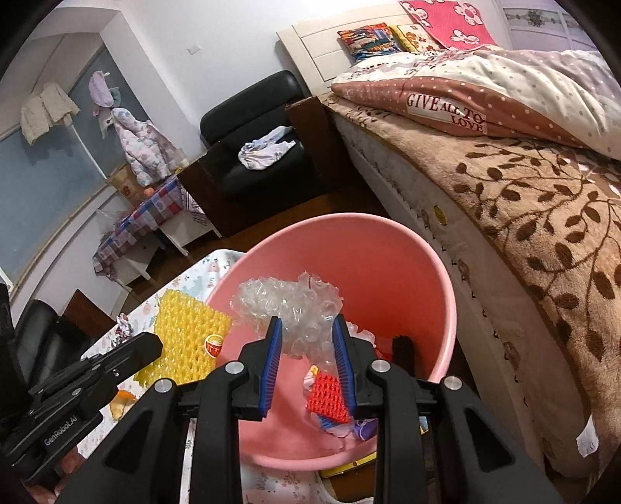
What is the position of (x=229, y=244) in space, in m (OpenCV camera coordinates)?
(-0.499, -0.120, 1.446)

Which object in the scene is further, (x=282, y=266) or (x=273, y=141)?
(x=273, y=141)

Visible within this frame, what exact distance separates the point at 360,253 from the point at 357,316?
10.3cm

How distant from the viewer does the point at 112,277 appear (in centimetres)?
165.3

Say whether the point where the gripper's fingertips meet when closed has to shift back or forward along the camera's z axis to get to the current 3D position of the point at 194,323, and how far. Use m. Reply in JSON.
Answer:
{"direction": "forward", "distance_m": 0.024}

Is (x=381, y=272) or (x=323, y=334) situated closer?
(x=323, y=334)

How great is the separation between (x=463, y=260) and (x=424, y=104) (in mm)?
275

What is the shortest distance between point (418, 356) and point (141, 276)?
7.928ft

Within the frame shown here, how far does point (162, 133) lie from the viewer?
137.8 centimetres

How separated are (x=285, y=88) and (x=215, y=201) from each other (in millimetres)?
934

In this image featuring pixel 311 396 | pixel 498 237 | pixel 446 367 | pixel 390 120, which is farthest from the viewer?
pixel 390 120

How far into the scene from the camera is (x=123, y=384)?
25.6cm

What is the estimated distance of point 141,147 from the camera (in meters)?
1.273

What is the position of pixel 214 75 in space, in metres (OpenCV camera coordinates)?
(-0.729, -1.458, 1.315)

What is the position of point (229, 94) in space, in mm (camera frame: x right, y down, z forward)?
(-612, -1313, 1439)

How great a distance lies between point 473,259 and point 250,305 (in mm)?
305

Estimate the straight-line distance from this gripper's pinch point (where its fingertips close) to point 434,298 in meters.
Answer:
0.092

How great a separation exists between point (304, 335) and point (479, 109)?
1.212 ft

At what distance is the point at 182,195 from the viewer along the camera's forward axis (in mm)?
1264

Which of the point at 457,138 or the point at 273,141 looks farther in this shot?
the point at 273,141

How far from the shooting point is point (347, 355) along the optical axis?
8.9cm

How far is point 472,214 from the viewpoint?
0.225m

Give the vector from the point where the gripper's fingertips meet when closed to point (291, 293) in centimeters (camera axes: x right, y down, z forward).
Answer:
(-1.1, -1.9, 0.5)

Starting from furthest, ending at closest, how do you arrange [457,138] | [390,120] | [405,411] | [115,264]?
[115,264] → [390,120] → [457,138] → [405,411]

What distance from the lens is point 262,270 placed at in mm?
259

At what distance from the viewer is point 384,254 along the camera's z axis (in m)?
0.215

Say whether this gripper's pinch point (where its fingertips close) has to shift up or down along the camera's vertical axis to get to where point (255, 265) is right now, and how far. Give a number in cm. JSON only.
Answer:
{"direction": "up", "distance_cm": 3.4}
